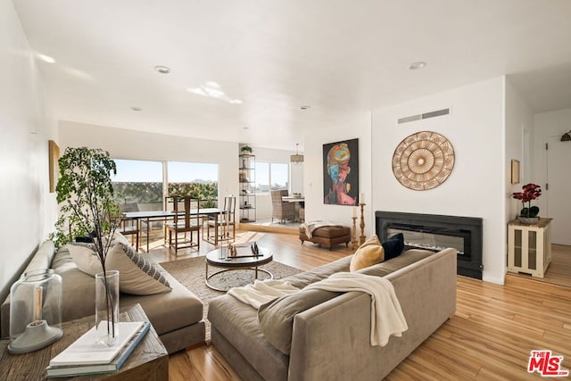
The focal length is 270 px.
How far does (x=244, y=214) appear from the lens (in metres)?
8.52

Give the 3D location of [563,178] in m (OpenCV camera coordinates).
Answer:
(5.15, -0.23, 4.92)

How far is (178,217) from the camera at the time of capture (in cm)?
550

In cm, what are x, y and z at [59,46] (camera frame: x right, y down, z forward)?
(-220, -140, 258)

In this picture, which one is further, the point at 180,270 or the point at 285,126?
the point at 285,126

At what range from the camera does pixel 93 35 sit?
237cm

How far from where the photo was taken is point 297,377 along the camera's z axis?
1.25 m

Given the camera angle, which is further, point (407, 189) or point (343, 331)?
point (407, 189)

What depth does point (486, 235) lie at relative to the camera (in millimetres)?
3471

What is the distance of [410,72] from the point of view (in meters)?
3.16

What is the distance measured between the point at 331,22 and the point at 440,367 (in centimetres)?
273

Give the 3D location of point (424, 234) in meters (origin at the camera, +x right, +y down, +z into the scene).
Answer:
(2.14, 0.67, 4.09)

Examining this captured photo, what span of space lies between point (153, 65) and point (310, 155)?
167 inches

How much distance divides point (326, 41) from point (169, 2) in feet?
4.39

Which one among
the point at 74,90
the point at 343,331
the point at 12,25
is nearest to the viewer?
the point at 343,331

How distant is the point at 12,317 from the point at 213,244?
4.66m

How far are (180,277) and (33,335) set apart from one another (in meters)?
2.53

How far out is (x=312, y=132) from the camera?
256 inches

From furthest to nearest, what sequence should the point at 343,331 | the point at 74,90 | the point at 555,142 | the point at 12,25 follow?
1. the point at 555,142
2. the point at 74,90
3. the point at 12,25
4. the point at 343,331

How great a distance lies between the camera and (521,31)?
235 centimetres

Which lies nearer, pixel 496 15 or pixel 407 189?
pixel 496 15

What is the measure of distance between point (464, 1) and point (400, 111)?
2405 mm

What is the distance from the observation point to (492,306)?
2762mm
